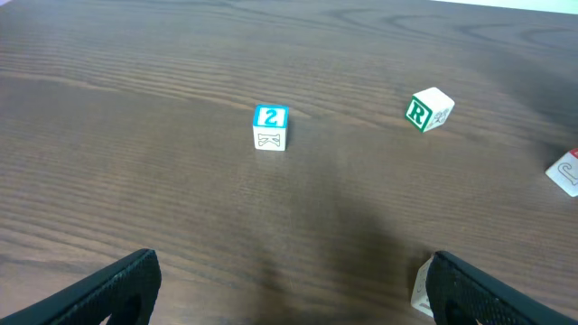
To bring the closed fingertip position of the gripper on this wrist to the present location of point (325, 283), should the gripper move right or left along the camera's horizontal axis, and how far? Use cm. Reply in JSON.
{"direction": "right", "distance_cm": 2.5}

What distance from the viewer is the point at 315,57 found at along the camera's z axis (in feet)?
1.253

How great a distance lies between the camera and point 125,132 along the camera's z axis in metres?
0.289

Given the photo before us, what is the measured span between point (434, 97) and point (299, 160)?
14.8 cm

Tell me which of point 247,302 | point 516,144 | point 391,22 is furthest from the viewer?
point 391,22

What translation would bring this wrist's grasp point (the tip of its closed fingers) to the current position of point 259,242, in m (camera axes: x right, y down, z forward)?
(-0.023, 0.026, 0.126)

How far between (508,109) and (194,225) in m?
0.355

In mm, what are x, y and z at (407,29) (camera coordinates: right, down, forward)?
(176, -201, 439)

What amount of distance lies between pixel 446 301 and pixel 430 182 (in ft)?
0.641

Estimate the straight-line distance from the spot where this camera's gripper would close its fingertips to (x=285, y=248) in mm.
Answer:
128

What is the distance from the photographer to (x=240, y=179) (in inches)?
10.14

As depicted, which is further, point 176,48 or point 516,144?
point 176,48

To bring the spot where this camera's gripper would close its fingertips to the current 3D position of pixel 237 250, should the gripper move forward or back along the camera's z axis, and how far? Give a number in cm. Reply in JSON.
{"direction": "forward", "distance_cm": 12.2}

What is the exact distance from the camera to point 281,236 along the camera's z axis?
0.739ft

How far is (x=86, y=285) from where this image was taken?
67 millimetres

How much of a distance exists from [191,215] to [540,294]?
0.857 ft

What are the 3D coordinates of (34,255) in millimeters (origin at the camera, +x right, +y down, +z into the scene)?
(-185, 67, 210)

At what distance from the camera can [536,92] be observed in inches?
13.80

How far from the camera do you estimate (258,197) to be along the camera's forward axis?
0.247 metres

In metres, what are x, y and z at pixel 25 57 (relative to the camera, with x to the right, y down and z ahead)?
(-0.332, -0.132, 0.364)

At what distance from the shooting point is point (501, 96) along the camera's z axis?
0.344 m

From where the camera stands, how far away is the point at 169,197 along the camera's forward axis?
244mm

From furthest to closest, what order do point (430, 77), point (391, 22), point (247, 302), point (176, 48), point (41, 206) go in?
point (391, 22), point (176, 48), point (430, 77), point (41, 206), point (247, 302)

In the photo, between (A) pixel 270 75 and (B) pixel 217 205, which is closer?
(B) pixel 217 205

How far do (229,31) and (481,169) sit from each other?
362 millimetres

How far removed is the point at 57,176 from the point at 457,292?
305 mm

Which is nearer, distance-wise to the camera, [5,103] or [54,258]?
[54,258]
